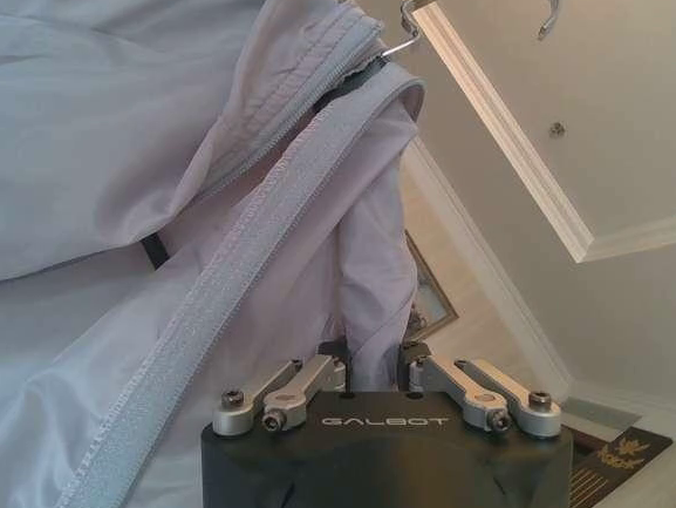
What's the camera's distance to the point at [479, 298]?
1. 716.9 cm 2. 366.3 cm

2. 366.3 cm

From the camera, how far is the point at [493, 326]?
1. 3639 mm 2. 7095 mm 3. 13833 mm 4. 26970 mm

1. 3639 mm

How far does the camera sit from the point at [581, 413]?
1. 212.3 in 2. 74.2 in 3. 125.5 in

3. 125.5 in

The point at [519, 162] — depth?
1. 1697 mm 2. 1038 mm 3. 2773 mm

3. 2773 mm

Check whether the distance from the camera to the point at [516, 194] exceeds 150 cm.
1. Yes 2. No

1. Yes

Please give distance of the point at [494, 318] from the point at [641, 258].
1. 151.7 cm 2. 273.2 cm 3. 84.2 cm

1. 151.7 cm

